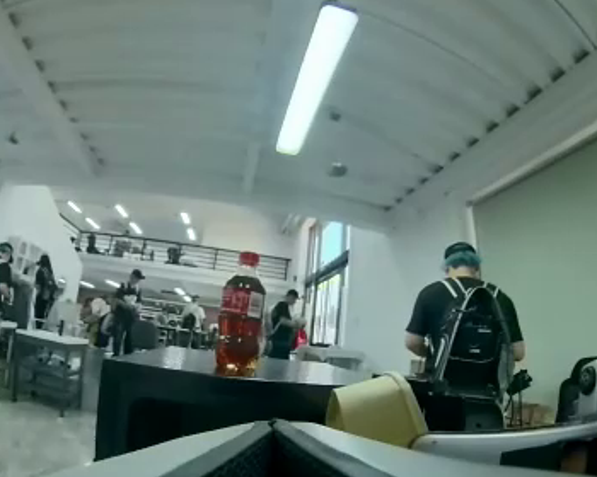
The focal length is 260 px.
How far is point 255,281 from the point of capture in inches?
12.87

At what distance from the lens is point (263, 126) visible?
2.134 m

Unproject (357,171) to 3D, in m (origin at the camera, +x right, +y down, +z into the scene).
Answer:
(0.618, -0.714, 2.761)

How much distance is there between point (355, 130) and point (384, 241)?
1536mm

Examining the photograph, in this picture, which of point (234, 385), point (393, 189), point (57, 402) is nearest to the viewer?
point (234, 385)

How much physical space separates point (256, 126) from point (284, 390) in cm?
220.8

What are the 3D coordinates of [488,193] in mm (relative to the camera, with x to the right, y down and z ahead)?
(1717, -467, 2164)

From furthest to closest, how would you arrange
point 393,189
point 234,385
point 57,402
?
point 393,189
point 57,402
point 234,385

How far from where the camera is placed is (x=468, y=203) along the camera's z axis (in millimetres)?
2332

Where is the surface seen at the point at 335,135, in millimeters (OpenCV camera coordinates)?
(332, -920, 2314)

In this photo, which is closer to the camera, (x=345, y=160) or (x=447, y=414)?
(x=447, y=414)

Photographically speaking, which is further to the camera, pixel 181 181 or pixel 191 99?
pixel 181 181

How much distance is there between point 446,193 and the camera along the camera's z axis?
252.9 cm

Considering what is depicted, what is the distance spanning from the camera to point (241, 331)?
29.7cm

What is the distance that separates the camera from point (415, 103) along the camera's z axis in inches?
74.93

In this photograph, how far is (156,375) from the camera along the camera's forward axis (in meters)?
0.200

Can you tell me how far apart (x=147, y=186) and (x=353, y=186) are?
234.1cm

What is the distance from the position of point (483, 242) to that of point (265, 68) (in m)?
2.278

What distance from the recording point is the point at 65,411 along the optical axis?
147.2 centimetres

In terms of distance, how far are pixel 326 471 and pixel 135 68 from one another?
2355 millimetres

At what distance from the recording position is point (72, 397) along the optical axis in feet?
5.432

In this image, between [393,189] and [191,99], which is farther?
[393,189]

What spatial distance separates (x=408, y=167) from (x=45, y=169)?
4139mm
